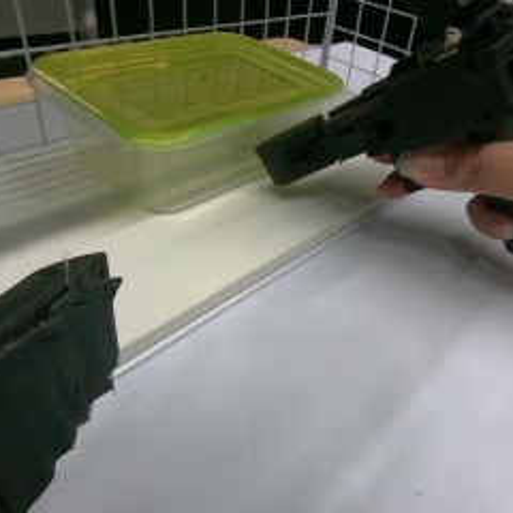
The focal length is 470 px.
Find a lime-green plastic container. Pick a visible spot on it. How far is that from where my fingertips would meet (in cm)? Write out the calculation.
Where the fingertips would meet: pixel (338, 287), depth: about 11.4 cm
Lime-green plastic container: pixel (172, 103), depth: about 30.2 cm
Ahead = object depth - fingertip depth = 30.2 - 11.4 = 18.8 cm
Right of the fingertips: about -9.3 cm
Down from the fingertips: about -10.7 cm
Distance = sqrt(ahead^2 + right^2 + down^2) = sqrt(18.8^2 + (-9.3)^2 + (-10.7)^2) = 23.5 cm
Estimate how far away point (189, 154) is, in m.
0.218
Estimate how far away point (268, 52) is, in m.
0.308
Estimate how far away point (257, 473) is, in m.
0.159
